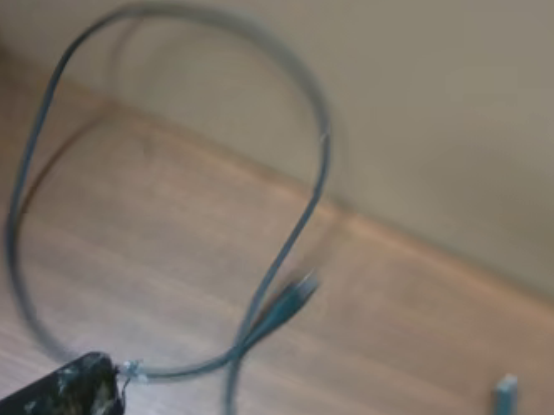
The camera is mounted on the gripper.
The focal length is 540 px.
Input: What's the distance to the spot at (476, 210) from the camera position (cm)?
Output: 32.8 centimetres
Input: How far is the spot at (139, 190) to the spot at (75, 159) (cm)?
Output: 5.0 centimetres
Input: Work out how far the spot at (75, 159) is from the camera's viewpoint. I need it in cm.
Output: 39.0 centimetres
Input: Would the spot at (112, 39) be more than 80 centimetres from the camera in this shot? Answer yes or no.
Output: no
